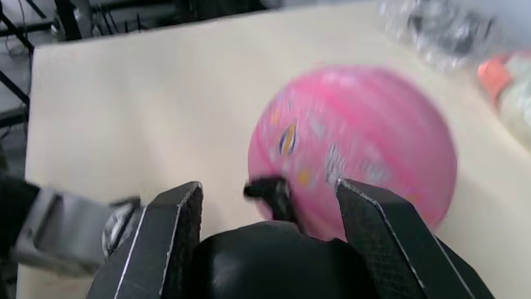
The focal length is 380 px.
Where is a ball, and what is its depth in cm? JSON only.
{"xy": [357, 123], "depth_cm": 26.1}
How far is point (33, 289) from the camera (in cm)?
34.9
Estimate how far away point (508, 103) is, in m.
0.491
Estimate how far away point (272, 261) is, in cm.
7.6
